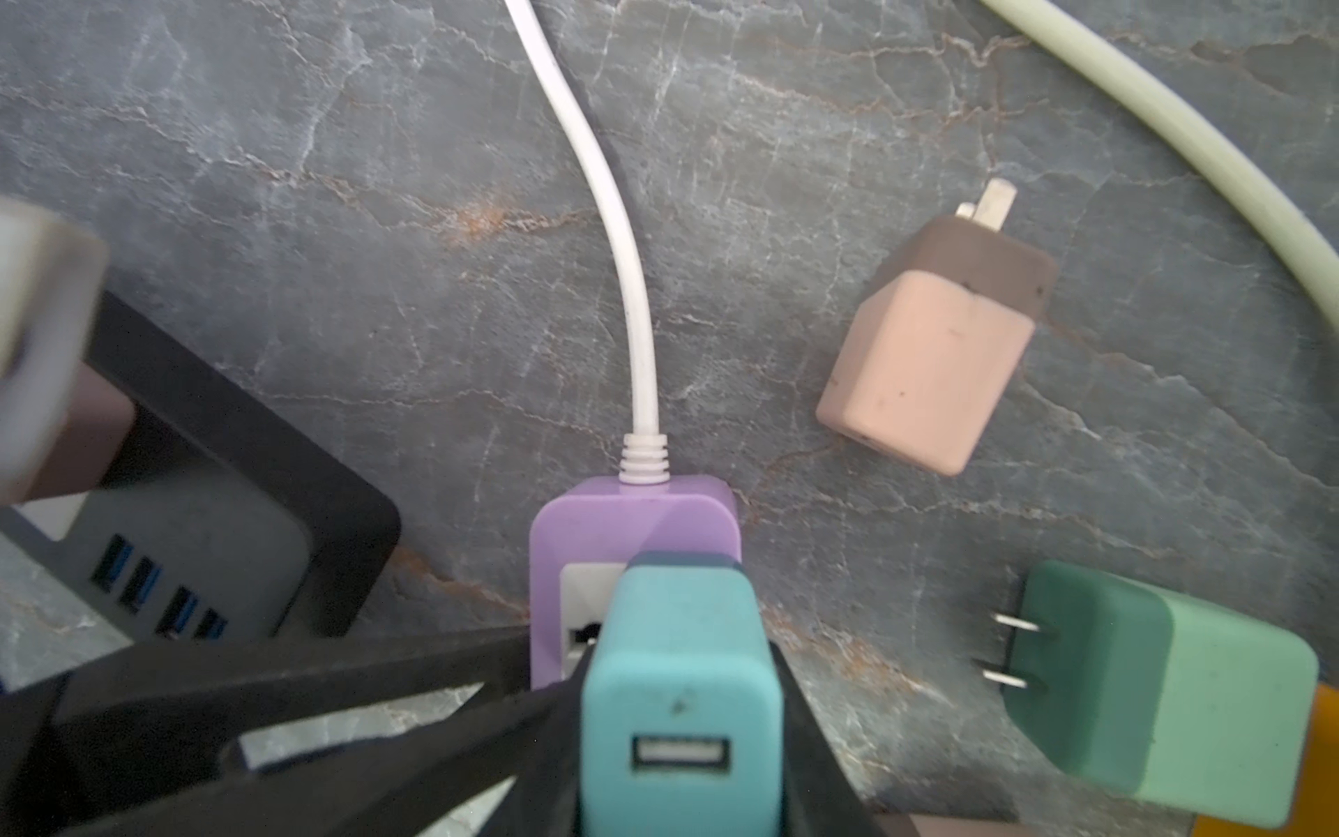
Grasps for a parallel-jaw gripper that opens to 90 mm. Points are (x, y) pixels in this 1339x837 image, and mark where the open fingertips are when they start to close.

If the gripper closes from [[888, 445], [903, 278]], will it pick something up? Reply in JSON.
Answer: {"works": false, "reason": "too_narrow"}

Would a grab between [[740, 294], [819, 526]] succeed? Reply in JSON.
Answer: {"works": false, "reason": "slips"}

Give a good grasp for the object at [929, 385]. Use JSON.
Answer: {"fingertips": [[892, 520], [900, 204]]}

